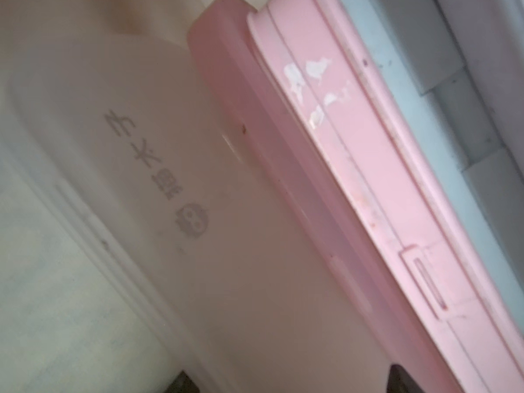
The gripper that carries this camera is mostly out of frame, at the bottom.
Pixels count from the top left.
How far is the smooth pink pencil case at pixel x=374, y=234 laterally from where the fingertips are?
Right: 28 millimeters.
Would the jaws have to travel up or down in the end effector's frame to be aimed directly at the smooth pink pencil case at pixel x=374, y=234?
Up.
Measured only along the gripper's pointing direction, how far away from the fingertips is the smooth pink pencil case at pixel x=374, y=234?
26 millimeters.
